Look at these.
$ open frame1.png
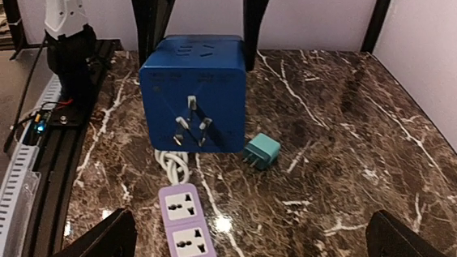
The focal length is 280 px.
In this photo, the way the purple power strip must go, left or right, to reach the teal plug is right.
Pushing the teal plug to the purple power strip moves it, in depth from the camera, closer
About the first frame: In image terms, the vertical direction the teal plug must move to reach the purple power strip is down.
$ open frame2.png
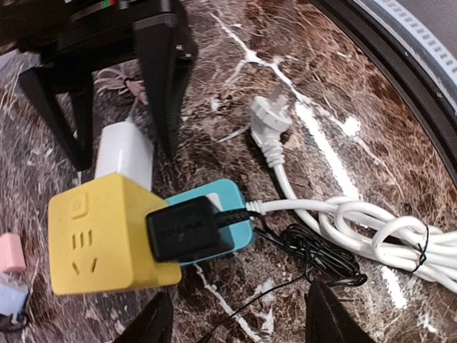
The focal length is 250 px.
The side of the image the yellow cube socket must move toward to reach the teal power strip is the right.
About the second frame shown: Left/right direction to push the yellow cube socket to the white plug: right.
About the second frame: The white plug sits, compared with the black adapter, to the right in the photo.
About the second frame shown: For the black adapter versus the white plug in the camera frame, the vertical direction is down.
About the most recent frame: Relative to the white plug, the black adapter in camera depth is closer.
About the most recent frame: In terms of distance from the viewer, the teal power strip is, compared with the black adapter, farther.
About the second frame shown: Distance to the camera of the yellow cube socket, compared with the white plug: closer.
